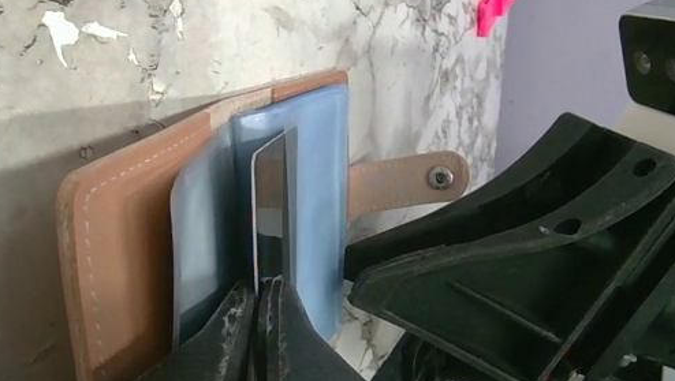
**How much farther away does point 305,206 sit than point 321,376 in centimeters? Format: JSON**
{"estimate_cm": 10.6}

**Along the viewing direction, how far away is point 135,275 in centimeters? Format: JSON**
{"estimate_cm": 11.0}

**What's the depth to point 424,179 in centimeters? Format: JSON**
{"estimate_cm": 24.4}

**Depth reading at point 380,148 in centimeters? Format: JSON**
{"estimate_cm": 29.0}

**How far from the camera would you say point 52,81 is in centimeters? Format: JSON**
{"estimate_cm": 10.3}

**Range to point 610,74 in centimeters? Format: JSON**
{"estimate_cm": 65.8}

